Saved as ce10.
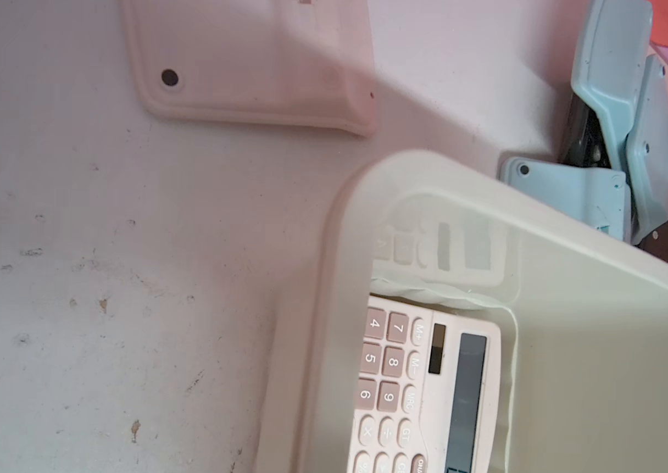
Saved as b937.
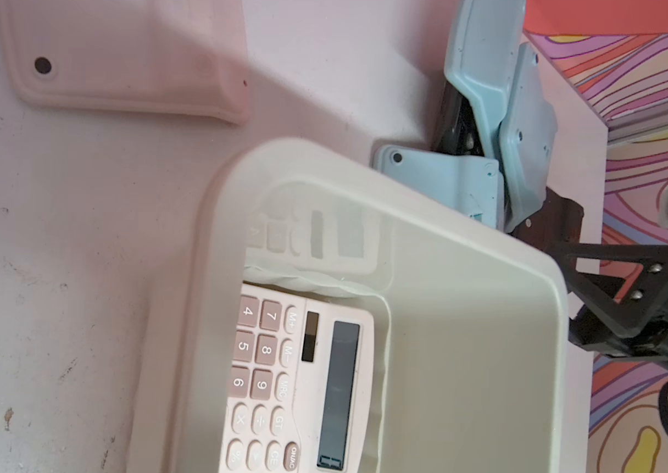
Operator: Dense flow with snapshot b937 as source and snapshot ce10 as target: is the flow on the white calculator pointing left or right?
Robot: right
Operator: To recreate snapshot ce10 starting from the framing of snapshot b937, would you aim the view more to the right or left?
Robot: left
